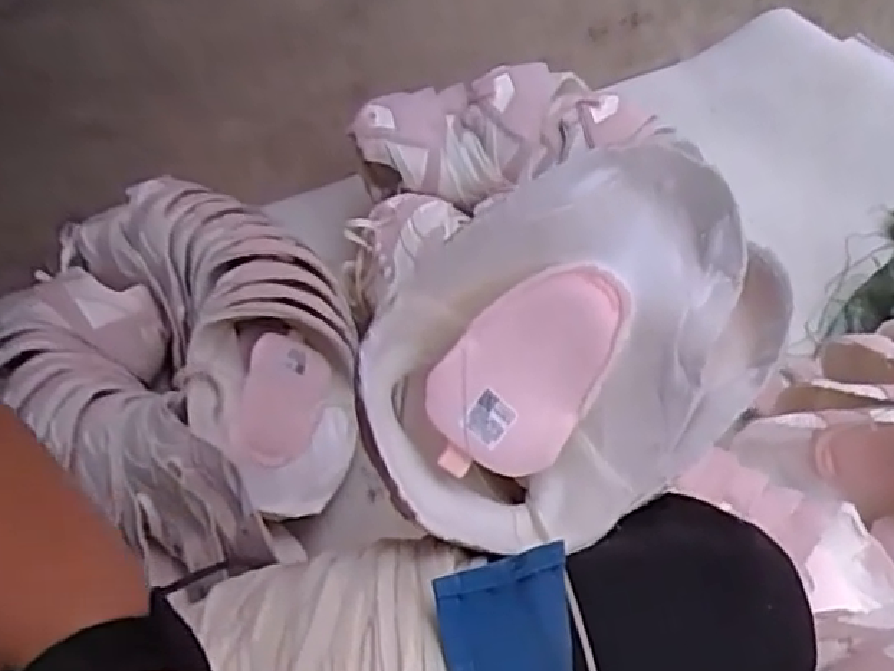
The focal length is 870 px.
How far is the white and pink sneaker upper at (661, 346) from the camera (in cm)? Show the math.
Edge pixels: (389, 486), (743, 229)
Actual size ≈ 22.8 cm
Apparent size = √((743 − 389)² + (486 − 229)²) = 437 px
Depth = focal length × actual size ÷ apparent size = 870 × 22.8 ÷ 437 = 45.4 cm
